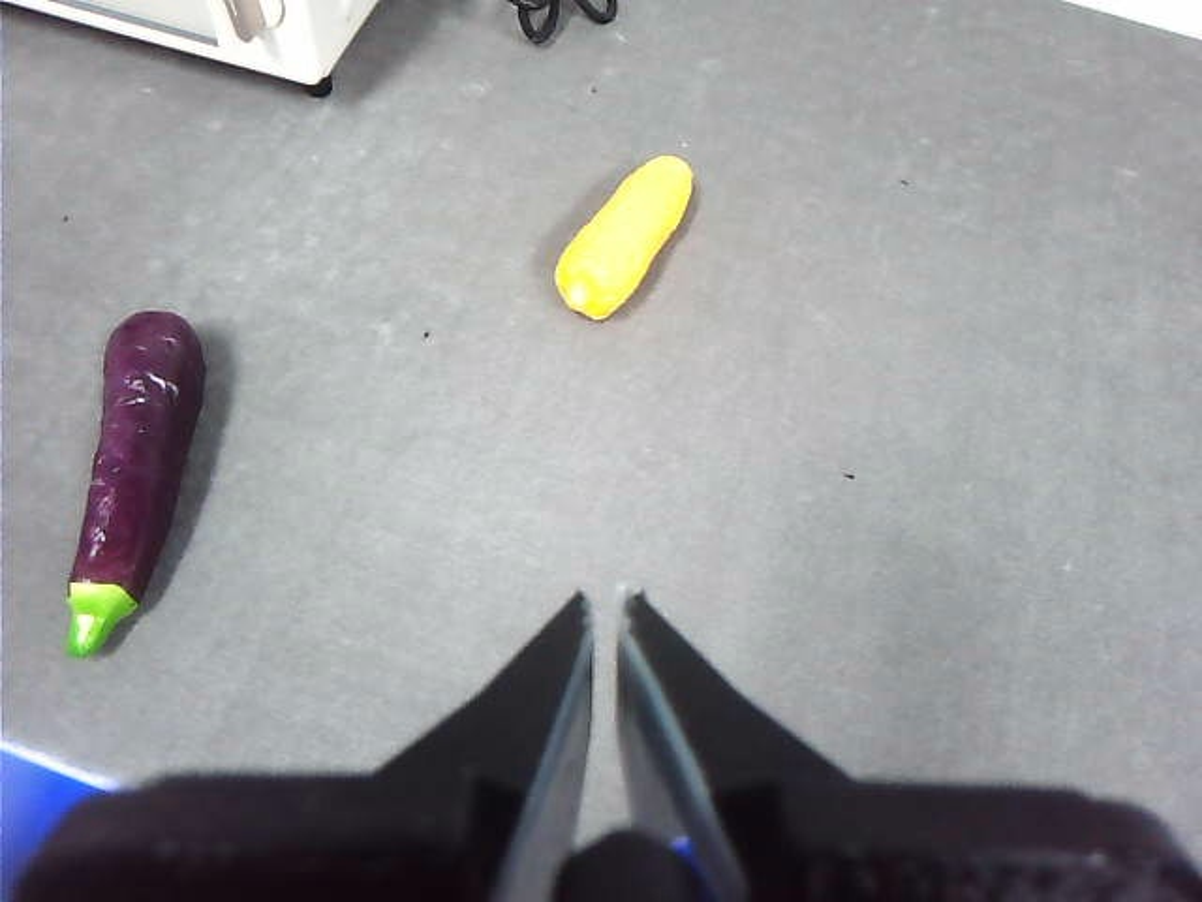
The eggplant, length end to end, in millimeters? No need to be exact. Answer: 152
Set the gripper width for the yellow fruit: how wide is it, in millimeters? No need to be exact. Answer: 43
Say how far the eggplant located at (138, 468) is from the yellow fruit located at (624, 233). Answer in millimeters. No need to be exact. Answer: 271
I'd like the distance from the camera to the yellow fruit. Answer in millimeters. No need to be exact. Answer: 477
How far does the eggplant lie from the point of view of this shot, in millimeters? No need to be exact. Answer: 372
